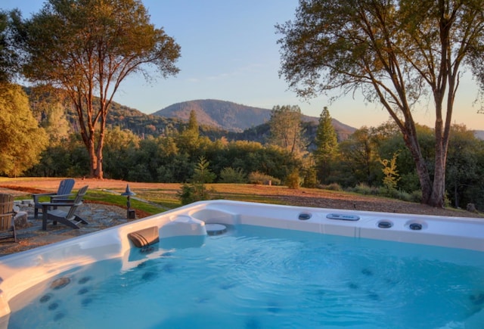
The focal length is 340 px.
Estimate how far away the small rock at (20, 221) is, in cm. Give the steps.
Edge pixels: (19, 211), (19, 229)
Actual span: about 22.3 cm
Apparent span = 229 - 211 = 18 px
Distance from the camera = focal length * actual span / apparent span = 340 * 22.3 / 18 = 421.2 cm
